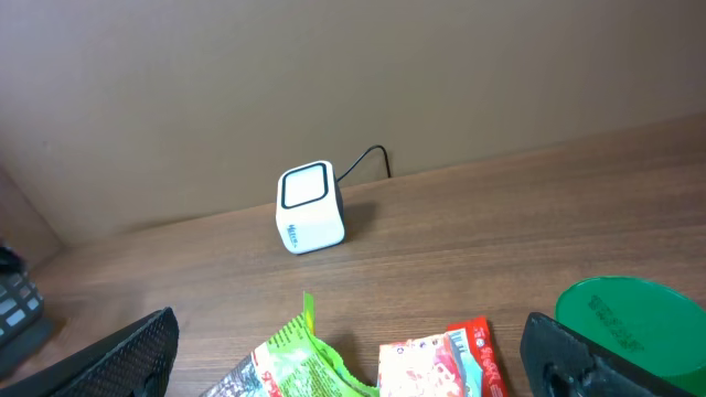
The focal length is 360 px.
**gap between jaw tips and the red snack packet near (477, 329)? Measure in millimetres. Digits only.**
238

